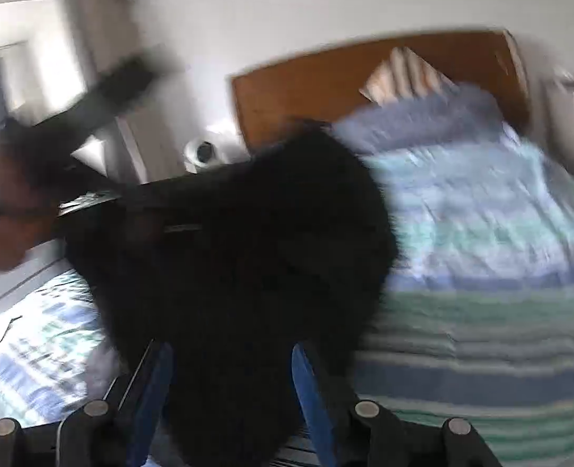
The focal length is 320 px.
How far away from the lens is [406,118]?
4.510ft

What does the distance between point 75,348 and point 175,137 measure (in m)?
2.206

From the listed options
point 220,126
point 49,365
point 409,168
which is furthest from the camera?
point 220,126

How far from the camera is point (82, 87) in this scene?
1796mm

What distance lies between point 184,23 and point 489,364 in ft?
8.184

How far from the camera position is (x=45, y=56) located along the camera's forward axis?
1.789 m

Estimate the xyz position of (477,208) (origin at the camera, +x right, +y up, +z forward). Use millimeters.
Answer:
(459, 66, 678)

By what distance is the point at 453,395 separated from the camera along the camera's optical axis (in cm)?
27.3

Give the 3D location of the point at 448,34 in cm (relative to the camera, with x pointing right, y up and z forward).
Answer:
(90.6, 105.4, 133.5)

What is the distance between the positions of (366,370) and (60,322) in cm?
63.3

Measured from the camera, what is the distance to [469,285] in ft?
1.440

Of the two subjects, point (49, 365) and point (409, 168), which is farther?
point (409, 168)

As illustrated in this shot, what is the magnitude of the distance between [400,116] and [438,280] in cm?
115.3

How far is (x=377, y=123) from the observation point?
1.460 meters

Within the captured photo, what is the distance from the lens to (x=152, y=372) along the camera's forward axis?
86 millimetres

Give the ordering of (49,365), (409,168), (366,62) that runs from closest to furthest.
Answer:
1. (49,365)
2. (409,168)
3. (366,62)

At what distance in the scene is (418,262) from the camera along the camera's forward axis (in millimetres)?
535

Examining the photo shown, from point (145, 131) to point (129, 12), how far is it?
1110 mm

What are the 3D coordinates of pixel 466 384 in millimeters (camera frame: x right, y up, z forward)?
(198, -151, 280)

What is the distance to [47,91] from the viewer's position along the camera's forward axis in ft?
6.376

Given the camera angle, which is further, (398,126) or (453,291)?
(398,126)

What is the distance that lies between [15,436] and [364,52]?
189.1cm
